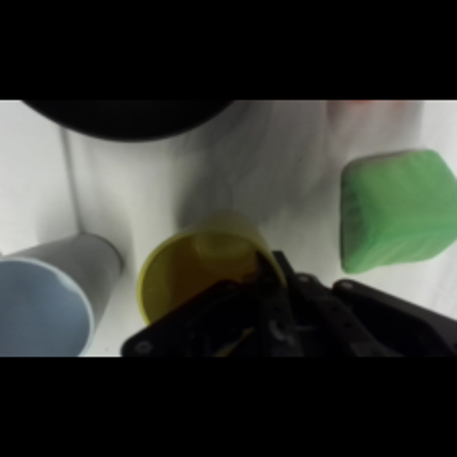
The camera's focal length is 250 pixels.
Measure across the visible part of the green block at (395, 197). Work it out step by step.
True size ≈ 8.8 cm
Edge pixels: (390, 156), (405, 261)
Size in the image = √((405 - 390)² + (261 - 156)²) = 106 px
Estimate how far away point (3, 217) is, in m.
0.208
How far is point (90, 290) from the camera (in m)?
0.154
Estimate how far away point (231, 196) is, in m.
0.212
